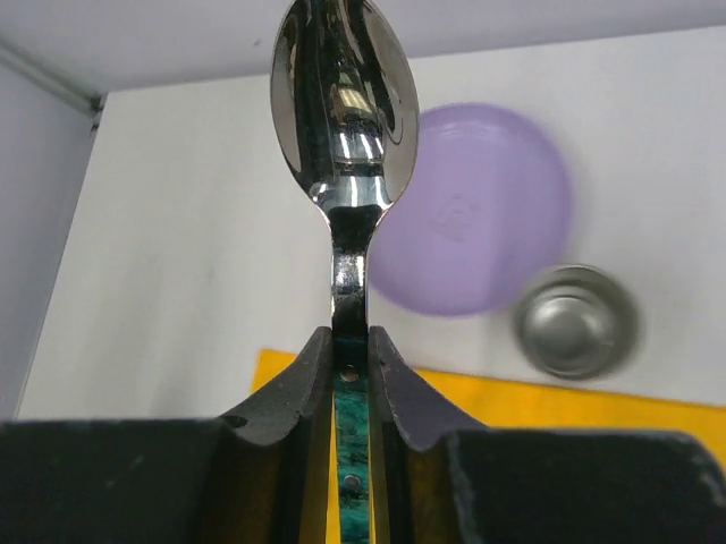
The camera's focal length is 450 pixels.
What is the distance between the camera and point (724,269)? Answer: about 33 centimeters
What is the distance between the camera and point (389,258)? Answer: about 42 centimeters
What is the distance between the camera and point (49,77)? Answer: about 63 centimeters
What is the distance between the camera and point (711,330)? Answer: about 32 centimeters
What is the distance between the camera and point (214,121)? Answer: about 55 centimeters
